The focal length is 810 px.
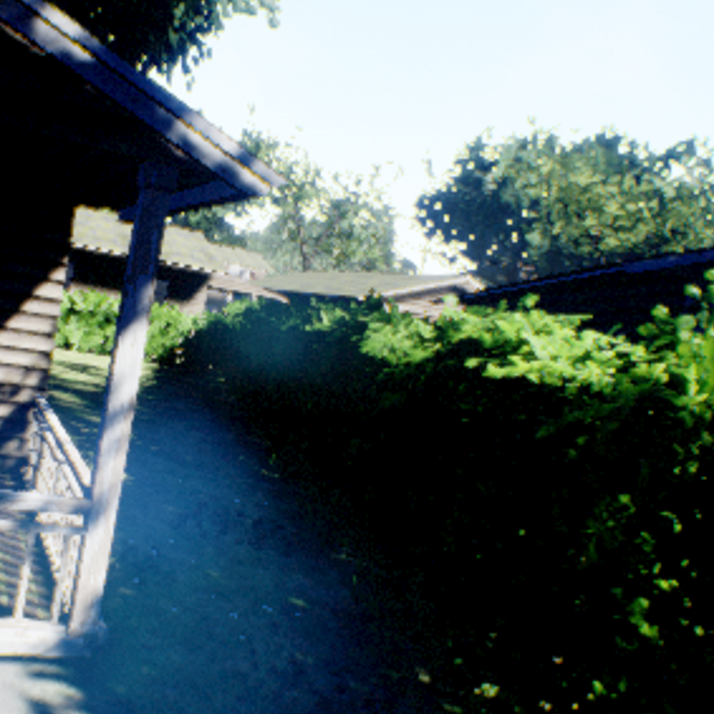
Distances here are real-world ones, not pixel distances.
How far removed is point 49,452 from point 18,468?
2.01 m

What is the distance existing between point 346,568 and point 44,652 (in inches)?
182

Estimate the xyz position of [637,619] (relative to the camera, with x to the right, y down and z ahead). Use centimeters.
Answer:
(218, 214, 695)

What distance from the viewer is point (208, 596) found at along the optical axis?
294 inches

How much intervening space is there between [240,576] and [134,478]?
3.92 metres

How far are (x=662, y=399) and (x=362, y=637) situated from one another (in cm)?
456

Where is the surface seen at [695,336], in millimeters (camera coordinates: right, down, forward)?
(1503, -75, 4097)

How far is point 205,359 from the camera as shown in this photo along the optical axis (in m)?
32.5

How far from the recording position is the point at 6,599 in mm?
6005

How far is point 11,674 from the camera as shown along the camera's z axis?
5.09 m

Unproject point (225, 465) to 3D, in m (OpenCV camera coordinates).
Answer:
(-2.38, 1.94, 13.99)

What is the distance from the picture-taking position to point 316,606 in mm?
7920

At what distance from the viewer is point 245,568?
8.56 metres

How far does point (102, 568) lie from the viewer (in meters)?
5.55

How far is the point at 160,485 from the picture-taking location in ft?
37.5

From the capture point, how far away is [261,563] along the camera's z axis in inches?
349
